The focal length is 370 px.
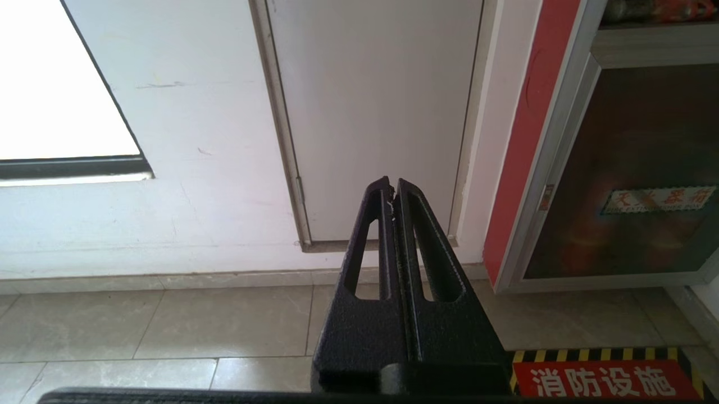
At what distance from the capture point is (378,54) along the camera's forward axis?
0.92 metres

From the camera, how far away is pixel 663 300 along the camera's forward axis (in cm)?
130.0

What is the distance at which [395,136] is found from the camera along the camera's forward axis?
1077 millimetres

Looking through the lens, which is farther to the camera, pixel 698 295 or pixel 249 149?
pixel 698 295

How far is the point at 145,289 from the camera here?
4.938 ft

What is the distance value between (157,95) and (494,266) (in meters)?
1.13

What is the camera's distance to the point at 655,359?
45.40 inches

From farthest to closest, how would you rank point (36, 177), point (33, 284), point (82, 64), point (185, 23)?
1. point (33, 284)
2. point (36, 177)
3. point (82, 64)
4. point (185, 23)

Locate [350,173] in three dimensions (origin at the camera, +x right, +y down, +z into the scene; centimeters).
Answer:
(-3.2, -10.0, 116.4)

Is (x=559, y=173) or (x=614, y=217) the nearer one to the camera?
(x=559, y=173)

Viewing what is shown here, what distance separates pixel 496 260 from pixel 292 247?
2.333 ft

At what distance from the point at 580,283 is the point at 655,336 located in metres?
0.33

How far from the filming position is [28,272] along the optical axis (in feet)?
4.82

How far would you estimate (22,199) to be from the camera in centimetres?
121.7

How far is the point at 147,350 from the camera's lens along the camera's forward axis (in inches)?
51.83

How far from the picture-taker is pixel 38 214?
4.138 feet

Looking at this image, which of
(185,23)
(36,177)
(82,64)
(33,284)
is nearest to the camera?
(185,23)

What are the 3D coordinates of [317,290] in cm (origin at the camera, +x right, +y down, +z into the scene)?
(-16.8, 33.7, 143.9)

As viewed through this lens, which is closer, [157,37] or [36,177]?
[157,37]

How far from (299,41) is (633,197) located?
946 millimetres

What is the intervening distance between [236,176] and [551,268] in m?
1.03

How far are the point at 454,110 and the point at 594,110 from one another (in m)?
0.35

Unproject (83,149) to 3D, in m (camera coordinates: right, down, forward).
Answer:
(-0.893, -0.179, 1.170)
